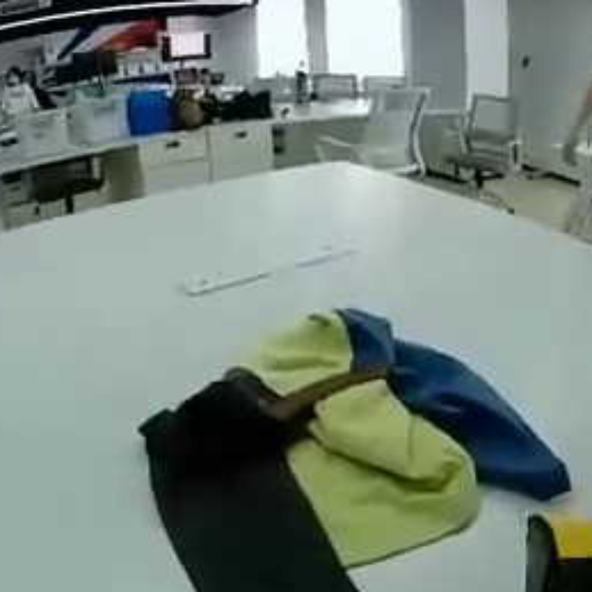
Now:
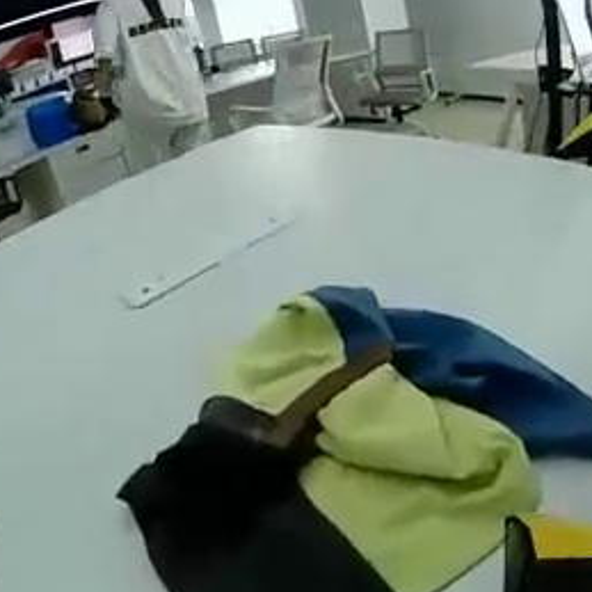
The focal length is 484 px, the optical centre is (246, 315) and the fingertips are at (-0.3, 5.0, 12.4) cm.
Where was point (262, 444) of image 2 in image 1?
[265, 413]
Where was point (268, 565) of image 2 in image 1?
[244, 508]
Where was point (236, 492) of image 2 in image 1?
[235, 446]
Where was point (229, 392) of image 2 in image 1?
[250, 367]
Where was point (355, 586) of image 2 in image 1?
[307, 542]
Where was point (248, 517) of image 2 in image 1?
[239, 470]
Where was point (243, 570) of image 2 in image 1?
[223, 508]
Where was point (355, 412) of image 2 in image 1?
[346, 410]
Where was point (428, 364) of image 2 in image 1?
[414, 387]
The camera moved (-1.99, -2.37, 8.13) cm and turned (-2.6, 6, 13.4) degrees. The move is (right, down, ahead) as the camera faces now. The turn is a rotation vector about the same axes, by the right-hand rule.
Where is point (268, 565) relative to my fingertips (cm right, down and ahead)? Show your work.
In image 1: (244, 508)
Lens distortion: too large to triangulate
Estimated depth ≈ 26.6 cm
Right of the camera ≈ 1.3 cm
Down from the camera ≈ 15.2 cm
From the fingertips = (right, down, depth) - fingertips = (1.3, 15.2, 26.6) - (-0.3, 5.0, 12.4) = (1.6, 10.2, 14.2) cm
If I closed now, would that point be between the fingertips? no
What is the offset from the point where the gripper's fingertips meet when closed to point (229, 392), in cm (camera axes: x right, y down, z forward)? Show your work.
In image 1: (250, 367)
Lens distortion: small
With the camera's turn undone = (250, 367) rotated by (2.6, -6, -13.4) degrees = (209, 349)
Shift in y = 349 - 392 = -43 px
Pixels from centre = 349 - 315 = 34 px
Depth = (focal length * move down - pixels from centre * move ahead) / shift = (484 * (-2.37) - 34 * 8.13) / (-43) = (-1147.08 - 276.42) / (-43) = -1423.5 / (-43) = 33.1 cm
Right of the camera = (x - centre x) * depth / focal length = (229 - 246) * 33.1 / 484 = -1.2 cm
Down from the camera = (y - centre y) * depth / focal length = (392 - 315) * 33.1 / 484 = 5.3 cm
From the fingertips = (right, down, depth) - fingertips = (-1.2, 5.3, 33.1) - (-0.3, 5.0, 12.4) = (-0.9, 0.3, 20.7) cm
If I closed now, would that point be between the fingertips? no
